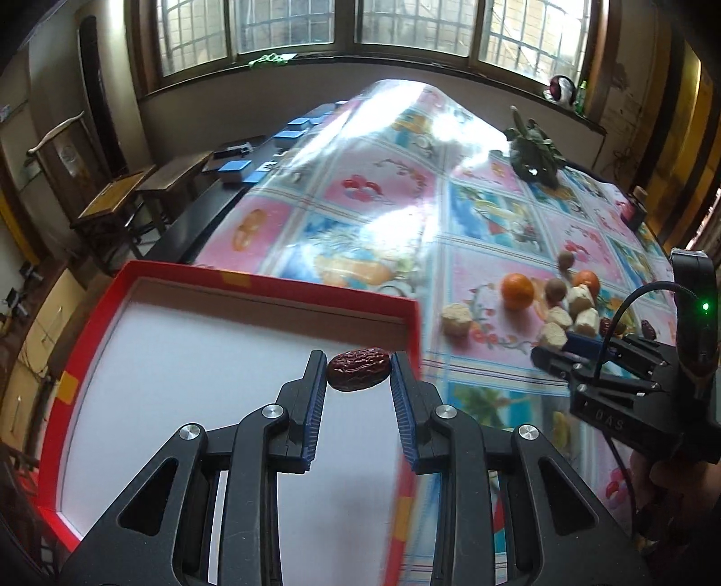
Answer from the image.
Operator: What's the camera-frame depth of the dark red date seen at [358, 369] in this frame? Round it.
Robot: ~0.11m
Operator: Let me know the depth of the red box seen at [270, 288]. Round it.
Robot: ~0.20m
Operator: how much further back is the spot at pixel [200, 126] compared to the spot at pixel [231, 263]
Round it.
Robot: ~0.97m
